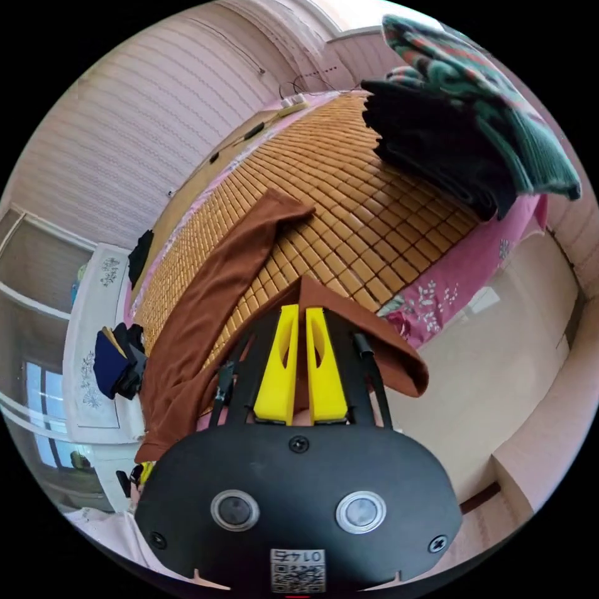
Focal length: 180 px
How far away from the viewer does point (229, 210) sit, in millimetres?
531 millimetres.

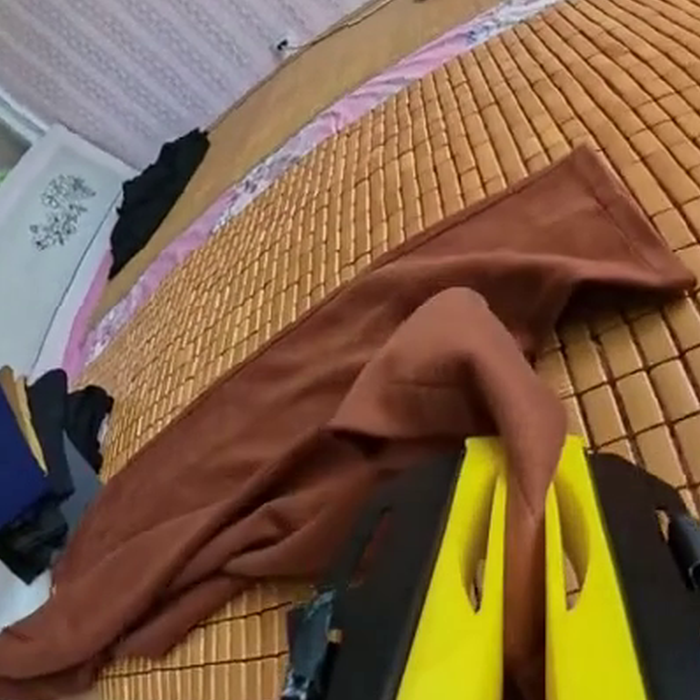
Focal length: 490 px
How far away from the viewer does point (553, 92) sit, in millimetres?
514 millimetres.

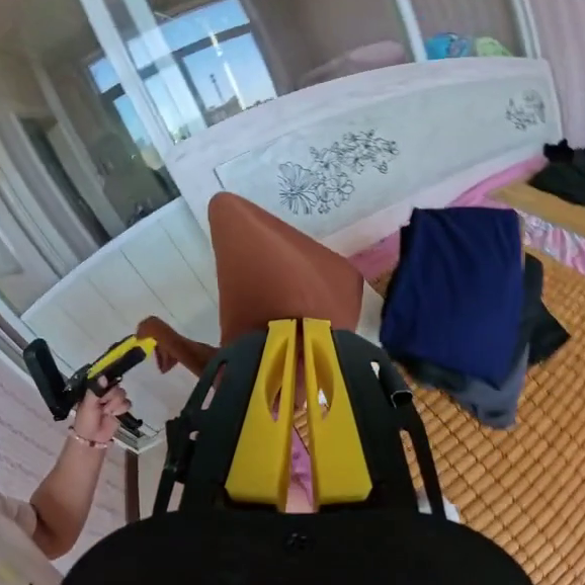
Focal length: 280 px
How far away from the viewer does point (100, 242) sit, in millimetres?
777 millimetres.

